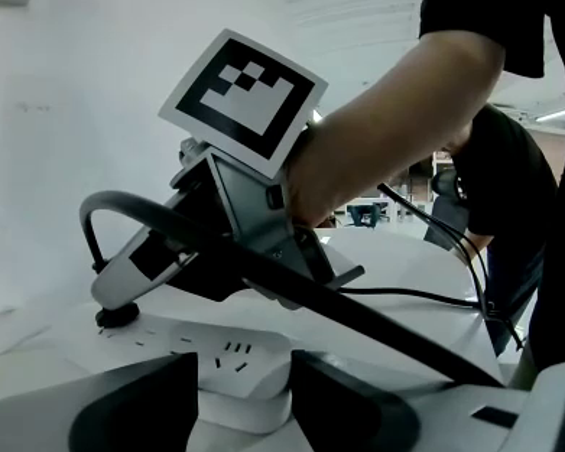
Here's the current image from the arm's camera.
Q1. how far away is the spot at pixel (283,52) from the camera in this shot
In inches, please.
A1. 60.1 inches

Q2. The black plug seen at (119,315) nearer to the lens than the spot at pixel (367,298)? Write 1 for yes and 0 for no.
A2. 1

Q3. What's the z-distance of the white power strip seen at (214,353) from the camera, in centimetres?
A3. 10.9 centimetres

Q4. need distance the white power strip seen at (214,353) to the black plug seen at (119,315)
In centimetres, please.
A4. 8.4 centimetres

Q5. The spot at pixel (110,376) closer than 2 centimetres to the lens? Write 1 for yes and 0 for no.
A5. 0

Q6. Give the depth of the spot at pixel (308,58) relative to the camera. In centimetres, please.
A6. 285.5 centimetres

